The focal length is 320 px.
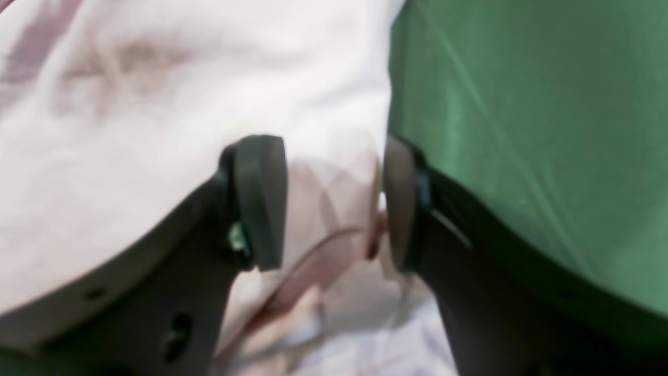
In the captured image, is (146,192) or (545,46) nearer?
(545,46)

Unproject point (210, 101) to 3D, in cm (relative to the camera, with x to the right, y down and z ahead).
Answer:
(-6.2, -4.3, 15.9)

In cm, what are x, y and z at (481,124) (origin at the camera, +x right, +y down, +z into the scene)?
(6.6, -2.8, 14.2)

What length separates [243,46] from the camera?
0.17m

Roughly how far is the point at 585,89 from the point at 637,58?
0.02 m

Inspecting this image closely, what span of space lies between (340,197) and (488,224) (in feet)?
0.23

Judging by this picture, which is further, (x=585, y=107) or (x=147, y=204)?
(x=147, y=204)

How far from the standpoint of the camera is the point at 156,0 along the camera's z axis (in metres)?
0.17

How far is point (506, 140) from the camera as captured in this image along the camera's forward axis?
0.14m

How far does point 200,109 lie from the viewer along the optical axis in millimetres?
160

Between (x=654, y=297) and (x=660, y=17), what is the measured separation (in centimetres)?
11.3

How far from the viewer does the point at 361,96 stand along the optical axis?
0.14m

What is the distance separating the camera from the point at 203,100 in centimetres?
16.0

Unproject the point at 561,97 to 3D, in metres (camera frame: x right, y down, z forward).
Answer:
(0.097, -0.039, 0.134)

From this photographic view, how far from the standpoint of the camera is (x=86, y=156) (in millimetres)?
172

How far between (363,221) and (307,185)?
0.094 feet

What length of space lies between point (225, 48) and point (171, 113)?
0.04m

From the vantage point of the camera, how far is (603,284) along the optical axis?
0.13 meters

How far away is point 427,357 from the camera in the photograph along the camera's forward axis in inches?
5.29

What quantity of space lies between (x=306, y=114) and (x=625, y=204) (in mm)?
137
